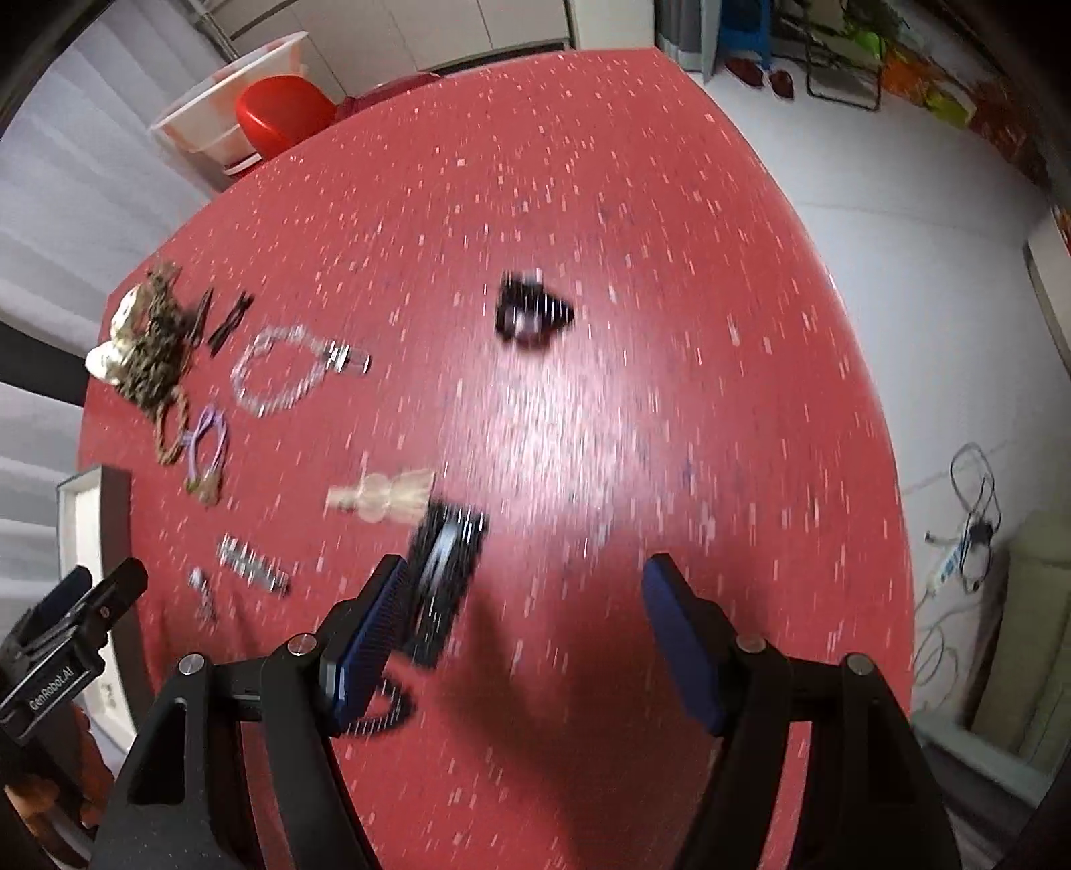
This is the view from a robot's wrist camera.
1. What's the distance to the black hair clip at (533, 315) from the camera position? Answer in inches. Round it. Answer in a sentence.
In camera coordinates, the black hair clip at (533, 315) has a depth of 7 in.
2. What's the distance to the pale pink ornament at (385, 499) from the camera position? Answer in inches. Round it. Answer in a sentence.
In camera coordinates, the pale pink ornament at (385, 499) has a depth of 7 in.
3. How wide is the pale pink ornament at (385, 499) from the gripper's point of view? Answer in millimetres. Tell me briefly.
The pale pink ornament at (385, 499) is roughly 23 mm across.
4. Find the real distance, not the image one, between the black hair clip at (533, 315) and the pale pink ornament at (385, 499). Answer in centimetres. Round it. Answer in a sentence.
As the crow flies, the black hair clip at (533, 315) to the pale pink ornament at (385, 499) is 10 cm.
